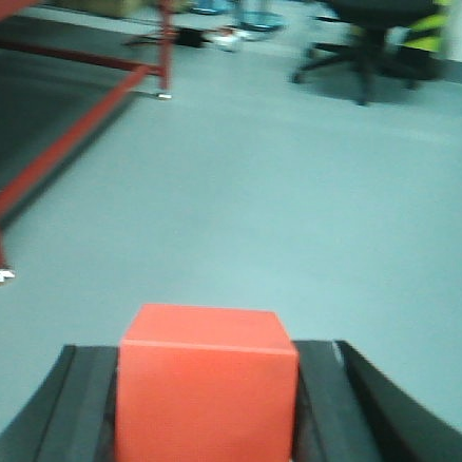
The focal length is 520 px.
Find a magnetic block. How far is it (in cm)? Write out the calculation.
Pixel: (206, 389)
Edges: (116, 404), (293, 413)
Size in the image = √((293 - 116)² + (413 - 404)²) = 177 px
Physical size ≈ 3.3 cm
Distance = focal length · physical size / size in the image = 520 · 3.3 / 177 = 9.7 cm
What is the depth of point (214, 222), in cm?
178.8
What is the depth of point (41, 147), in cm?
214.5
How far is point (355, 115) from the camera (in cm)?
243.7
